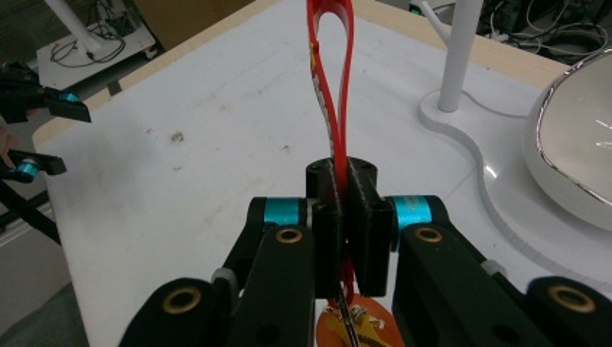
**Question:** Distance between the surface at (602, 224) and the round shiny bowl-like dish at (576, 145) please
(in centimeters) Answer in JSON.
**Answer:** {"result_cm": 8.7}

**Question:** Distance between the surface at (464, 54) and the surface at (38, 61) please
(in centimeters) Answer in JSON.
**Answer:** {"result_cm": 247.9}

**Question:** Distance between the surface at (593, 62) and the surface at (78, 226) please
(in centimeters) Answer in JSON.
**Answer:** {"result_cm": 50.7}

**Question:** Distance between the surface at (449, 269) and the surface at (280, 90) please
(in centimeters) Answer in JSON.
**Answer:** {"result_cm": 39.4}

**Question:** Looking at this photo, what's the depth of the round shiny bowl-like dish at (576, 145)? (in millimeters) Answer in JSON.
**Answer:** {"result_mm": 270}

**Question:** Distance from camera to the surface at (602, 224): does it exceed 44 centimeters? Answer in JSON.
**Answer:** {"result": false}

